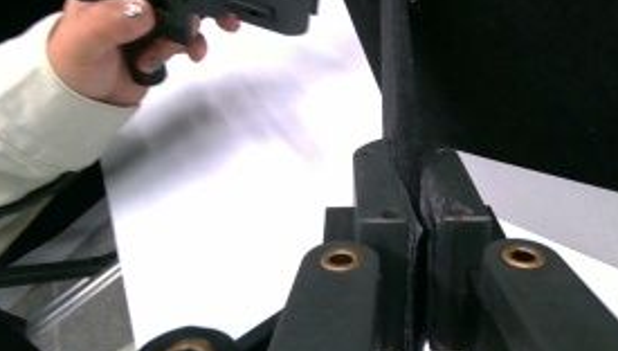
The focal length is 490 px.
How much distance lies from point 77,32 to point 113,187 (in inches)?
5.76

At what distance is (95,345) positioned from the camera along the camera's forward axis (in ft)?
4.26

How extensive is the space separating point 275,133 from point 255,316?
126mm

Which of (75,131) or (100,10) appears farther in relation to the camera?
(75,131)

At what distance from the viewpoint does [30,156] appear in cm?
32.8

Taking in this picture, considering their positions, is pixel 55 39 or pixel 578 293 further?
pixel 55 39

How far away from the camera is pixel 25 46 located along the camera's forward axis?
311 millimetres

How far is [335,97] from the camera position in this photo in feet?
1.06

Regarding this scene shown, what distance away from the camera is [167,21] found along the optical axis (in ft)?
0.95

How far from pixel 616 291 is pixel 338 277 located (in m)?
0.16

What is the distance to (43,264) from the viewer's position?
4.605ft

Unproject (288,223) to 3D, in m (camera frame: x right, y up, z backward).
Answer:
(-0.010, -0.027, -0.279)

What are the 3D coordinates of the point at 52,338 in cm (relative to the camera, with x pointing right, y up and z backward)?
(-66.5, -42.4, -138.0)

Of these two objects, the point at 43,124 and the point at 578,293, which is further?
the point at 43,124

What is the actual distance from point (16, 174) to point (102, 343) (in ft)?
3.55

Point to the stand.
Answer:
[396, 52]

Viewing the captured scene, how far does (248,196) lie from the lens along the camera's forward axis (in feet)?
1.02

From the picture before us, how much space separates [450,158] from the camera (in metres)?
0.10
